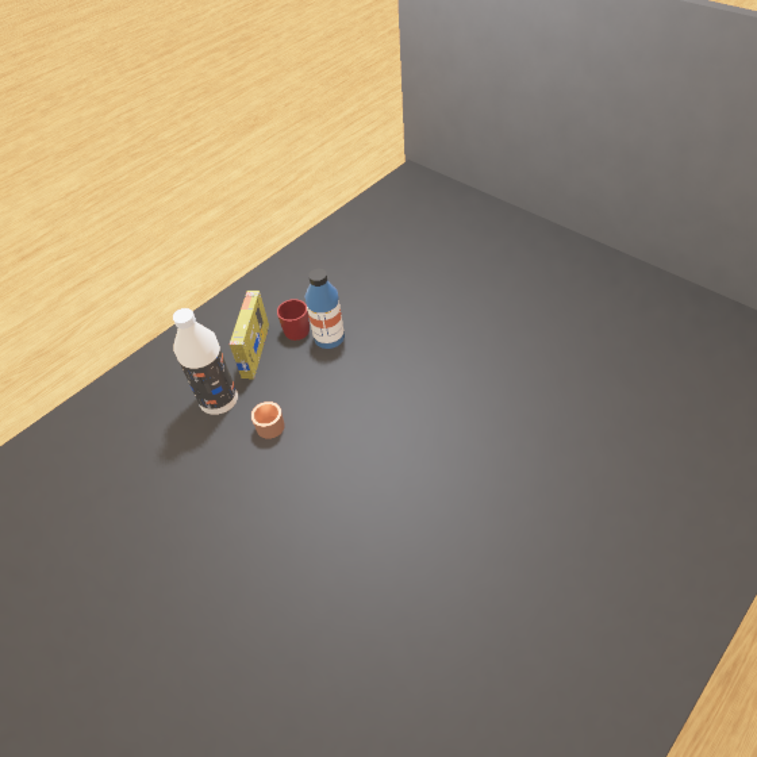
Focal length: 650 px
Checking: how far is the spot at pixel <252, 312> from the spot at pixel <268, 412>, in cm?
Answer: 18
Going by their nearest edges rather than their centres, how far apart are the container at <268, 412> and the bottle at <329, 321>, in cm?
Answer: 16
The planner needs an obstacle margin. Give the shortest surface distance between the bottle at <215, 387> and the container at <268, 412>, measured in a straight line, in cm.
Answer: 6
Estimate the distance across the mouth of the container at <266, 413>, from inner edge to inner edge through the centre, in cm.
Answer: 4
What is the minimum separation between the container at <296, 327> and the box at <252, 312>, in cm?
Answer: 3
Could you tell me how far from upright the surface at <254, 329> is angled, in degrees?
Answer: 1
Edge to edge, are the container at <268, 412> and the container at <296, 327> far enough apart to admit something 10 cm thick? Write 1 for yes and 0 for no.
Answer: 1
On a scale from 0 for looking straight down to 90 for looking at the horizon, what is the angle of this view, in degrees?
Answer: 40
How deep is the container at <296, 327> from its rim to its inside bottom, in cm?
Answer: 5
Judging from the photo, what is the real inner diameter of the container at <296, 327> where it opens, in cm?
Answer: 5
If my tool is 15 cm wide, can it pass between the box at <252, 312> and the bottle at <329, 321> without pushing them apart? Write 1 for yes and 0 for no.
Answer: 0
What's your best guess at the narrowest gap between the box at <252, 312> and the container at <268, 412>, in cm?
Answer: 9
